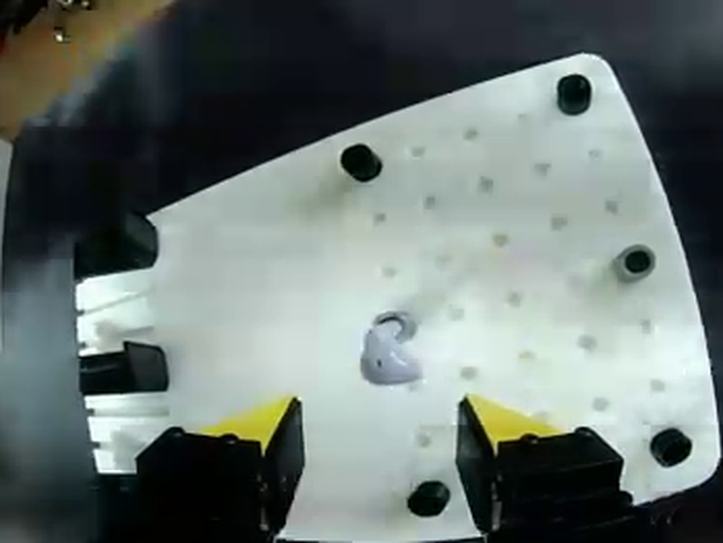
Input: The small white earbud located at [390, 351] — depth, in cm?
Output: 12
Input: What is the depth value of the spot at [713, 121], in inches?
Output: 5
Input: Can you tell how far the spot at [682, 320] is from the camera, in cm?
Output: 11
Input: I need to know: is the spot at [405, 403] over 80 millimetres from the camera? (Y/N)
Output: Y
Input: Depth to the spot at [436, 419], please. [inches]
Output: 6
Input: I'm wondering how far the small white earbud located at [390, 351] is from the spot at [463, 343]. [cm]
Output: 3
